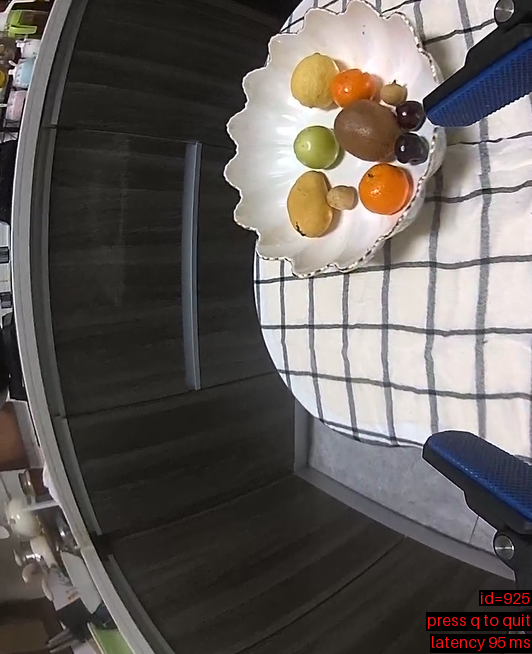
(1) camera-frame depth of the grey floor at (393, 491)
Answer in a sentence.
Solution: The camera depth at the grey floor at (393, 491) is 38.7 inches.
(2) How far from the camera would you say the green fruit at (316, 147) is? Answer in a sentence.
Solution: The camera is separated from the green fruit at (316, 147) by 13.7 inches.
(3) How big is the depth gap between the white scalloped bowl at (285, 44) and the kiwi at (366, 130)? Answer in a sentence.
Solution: From the viewpoint, the white scalloped bowl at (285, 44) is farther than the kiwi at (366, 130) by approximately 1.9 inches.
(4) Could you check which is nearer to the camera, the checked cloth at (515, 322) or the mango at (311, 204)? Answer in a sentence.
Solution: Looking at the checked cloth at (515, 322) and the mango at (311, 204), the camera sits closer to the checked cloth.
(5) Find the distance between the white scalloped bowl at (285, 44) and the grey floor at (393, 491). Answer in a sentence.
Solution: The segment joining the white scalloped bowl at (285, 44) and the grey floor at (393, 491) has a length of 43.4 inches.
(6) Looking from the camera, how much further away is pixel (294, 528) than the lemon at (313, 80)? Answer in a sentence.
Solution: Relative to the camera, pixel (294, 528) is deeper than the lemon at (313, 80) by 24.1 inches.
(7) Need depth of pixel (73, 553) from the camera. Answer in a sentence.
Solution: The distance from the camera to pixel (73, 553) is 38.3 inches.
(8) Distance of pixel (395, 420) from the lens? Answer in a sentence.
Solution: Measured from the camera, pixel (395, 420) is 14.5 inches away.
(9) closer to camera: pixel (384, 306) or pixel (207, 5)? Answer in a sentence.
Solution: In this photo, of pixel (384, 306) and pixel (207, 5), the one closer to the camera is pixel (384, 306).
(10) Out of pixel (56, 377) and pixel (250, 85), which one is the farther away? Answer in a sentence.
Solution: Comparing pixel (56, 377) with pixel (250, 85), the object at greater depth is pixel (56, 377).
